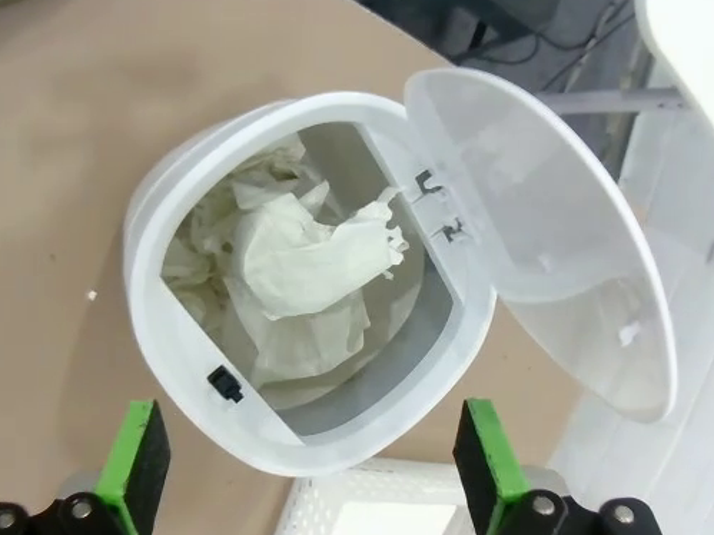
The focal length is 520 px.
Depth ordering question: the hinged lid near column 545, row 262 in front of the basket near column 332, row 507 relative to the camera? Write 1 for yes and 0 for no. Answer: 1
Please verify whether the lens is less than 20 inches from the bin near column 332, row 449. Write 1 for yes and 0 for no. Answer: 1
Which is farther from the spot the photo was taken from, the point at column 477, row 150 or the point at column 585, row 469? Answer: Probably the point at column 585, row 469.
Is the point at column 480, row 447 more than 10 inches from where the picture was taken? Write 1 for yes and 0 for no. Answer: 0
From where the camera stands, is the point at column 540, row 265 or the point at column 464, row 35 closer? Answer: The point at column 540, row 265.
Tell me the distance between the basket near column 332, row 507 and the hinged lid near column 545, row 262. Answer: I get 10.8 inches.
